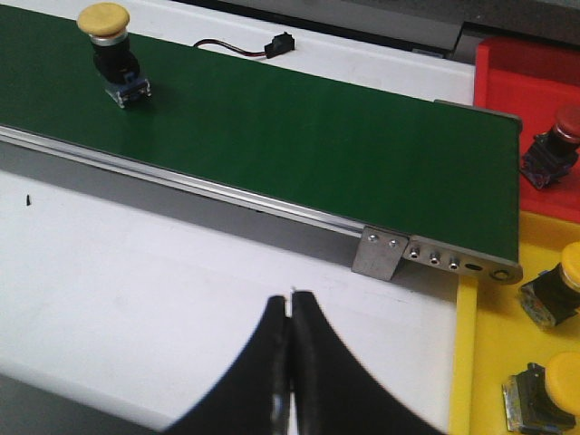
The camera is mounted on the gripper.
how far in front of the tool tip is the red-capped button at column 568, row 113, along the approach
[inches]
The red-capped button at column 568, row 113: 11.8 in.
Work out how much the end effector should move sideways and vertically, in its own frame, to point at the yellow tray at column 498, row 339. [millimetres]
The alignment correction needed for the yellow tray at column 498, row 339 in the tool frame is 161 mm to the right and 150 mm down.
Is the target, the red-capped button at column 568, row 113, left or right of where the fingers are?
Pretty sure it's right.
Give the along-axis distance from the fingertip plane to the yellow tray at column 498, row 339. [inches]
7.8 in forward.
